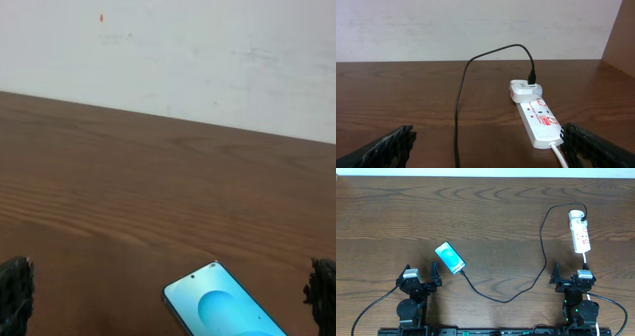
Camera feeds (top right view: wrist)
camera distance the spot at x=535, y=46 minus the spot at x=422, y=101 (centimetres) = 22.0
the spot at x=500, y=71 rearward offset from the spot at x=507, y=92 (centimetres) = 11.8
3D dist the spot at x=535, y=46 to the spot at x=507, y=92 (centimetres) = 29.3
depth to the spot at x=536, y=20 (centimetres) = 56.7
front-most of the spot at x=452, y=126, the spot at x=455, y=157 = spot at x=455, y=157
